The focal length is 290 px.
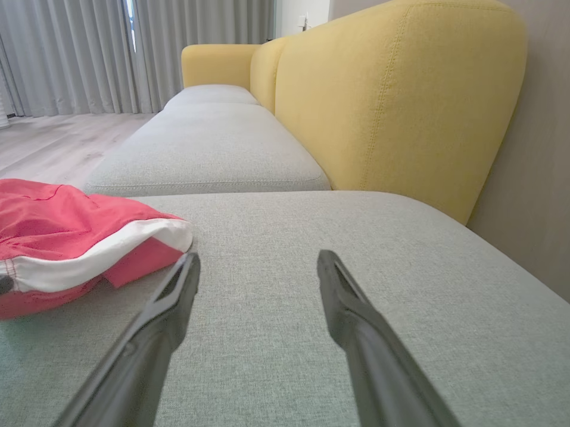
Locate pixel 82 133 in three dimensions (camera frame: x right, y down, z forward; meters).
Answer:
(-1.731, -0.693, 2.383)

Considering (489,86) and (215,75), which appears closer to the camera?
(489,86)

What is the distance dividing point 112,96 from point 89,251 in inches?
147.31

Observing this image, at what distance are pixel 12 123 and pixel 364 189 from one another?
11.999 feet

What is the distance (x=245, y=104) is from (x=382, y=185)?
101.6cm

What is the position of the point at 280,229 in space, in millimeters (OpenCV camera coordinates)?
(-6, 20, 348)

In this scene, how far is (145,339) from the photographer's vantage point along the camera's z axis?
0.07 m

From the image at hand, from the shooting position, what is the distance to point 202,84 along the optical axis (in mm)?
2589

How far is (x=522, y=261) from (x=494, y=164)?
21.4 cm

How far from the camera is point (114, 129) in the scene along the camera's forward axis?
250.6cm

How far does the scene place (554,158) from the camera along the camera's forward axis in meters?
0.57

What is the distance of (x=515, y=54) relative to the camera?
56.3 cm

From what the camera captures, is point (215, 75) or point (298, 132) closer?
point (298, 132)

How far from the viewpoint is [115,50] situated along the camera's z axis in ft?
9.96

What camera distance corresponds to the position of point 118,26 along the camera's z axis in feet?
9.71

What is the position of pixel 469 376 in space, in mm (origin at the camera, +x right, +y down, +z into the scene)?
(127, 113, 203)

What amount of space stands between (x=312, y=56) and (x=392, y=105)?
0.46 m

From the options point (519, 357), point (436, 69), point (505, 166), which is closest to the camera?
point (519, 357)

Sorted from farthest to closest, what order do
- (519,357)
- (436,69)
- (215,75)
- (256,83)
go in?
1. (215,75)
2. (256,83)
3. (436,69)
4. (519,357)

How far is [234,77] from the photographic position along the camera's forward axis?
258.8 cm

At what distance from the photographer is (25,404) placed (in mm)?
147

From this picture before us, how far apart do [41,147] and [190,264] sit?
8.560 ft

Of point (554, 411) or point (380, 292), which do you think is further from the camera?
point (380, 292)
